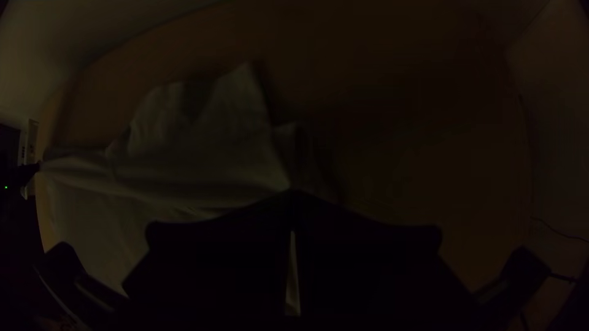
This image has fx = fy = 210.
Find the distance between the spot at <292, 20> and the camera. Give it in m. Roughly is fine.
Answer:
0.21 metres.
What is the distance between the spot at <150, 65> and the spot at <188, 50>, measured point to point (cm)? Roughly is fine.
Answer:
Around 6 centimetres.
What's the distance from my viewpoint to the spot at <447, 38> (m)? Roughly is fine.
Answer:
Roughly 0.18 metres from the viewpoint.
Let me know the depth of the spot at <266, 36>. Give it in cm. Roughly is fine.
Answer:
The depth is 20 centimetres.
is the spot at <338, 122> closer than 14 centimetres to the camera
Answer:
No
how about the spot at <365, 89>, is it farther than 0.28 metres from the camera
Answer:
No
